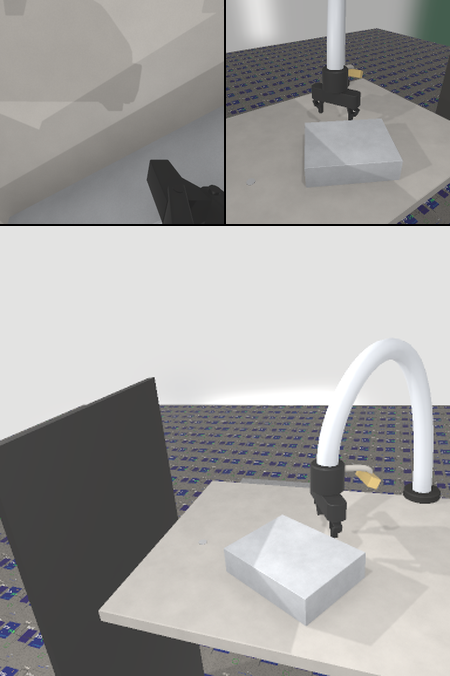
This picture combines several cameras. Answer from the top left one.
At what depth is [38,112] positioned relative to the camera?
0.519ft

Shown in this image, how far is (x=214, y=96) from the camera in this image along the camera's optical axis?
0.170m

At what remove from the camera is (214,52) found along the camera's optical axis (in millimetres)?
156

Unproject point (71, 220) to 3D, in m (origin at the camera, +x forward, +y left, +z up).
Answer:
(0.159, 0.027, -0.073)

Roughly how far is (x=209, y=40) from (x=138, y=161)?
89mm

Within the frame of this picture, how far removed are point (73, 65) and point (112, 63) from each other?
2.4 centimetres

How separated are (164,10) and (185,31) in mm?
18

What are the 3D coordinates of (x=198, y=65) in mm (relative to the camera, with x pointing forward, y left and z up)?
(159, -53, 29)

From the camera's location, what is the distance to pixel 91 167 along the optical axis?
185 mm

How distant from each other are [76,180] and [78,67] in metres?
0.091

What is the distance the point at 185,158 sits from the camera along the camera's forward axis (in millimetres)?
153

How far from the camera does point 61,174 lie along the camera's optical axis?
184 millimetres

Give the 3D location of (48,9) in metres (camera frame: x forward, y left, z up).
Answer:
(0.131, 0.035, 0.057)

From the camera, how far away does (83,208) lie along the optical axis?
0.163 meters

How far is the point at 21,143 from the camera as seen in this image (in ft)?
0.549

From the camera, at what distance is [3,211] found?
0.640 ft
